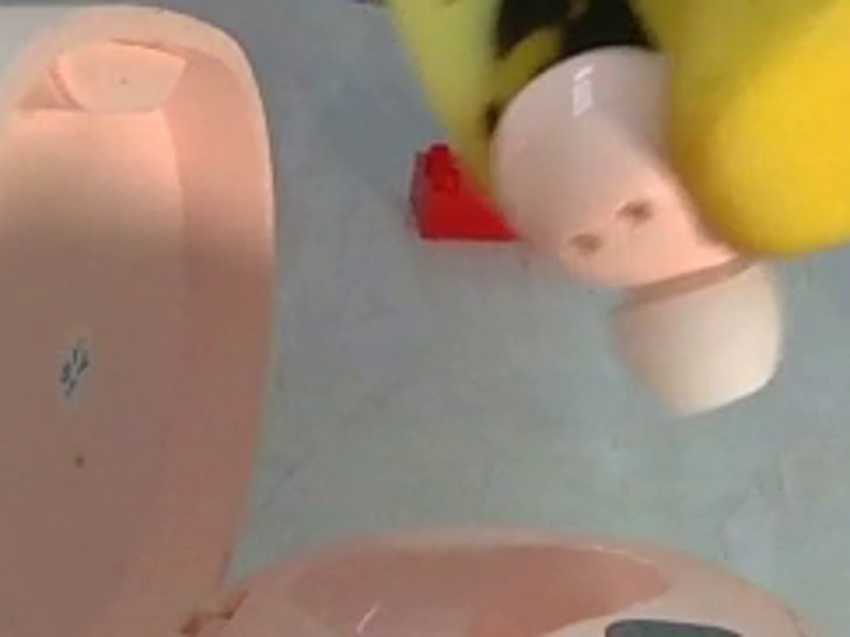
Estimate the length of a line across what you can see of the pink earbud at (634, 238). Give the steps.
Actual size ≈ 2.5 cm
Edge pixels: (549, 70), (719, 404)
Apparent size = √((719 − 549)² + (404 − 70)²) = 375 px
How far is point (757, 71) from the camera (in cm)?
7.8
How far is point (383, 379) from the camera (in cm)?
42.3
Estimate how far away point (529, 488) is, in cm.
38.9
